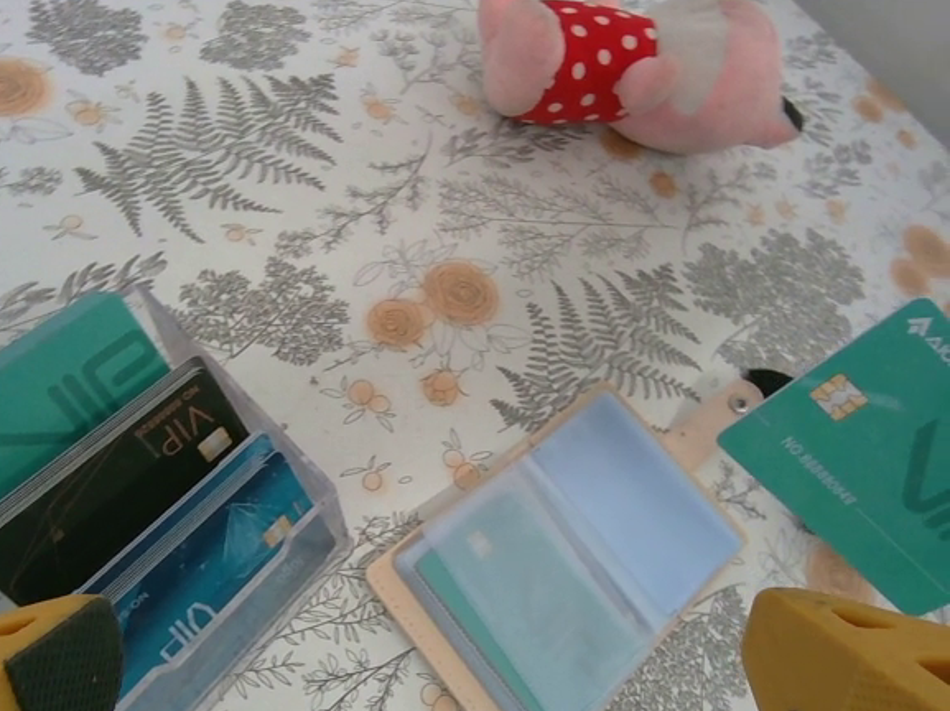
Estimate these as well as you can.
If the robot grabbed at the view's centre and missed the pink plush, on which side of the pink plush did that attempt land, left or right?
left

Should a planner that only sees the right half of the picture be able to grasp the pink plush?
yes

Ranked by vertical place in the image, with rank 1 nearest the top edge, which of the pink plush or the teal credit card seen at (x=848, y=445) has the lower-numbered rank?
the pink plush

Using a depth slice that isolates whichever of the teal credit card seen at (x=848, y=445) and the pink plush is nearer, would the slice contain the pink plush?
no

Should someone who says the teal credit card seen at (x=848, y=445) appears left of the gripper in the wrist camera view be corrected?
yes

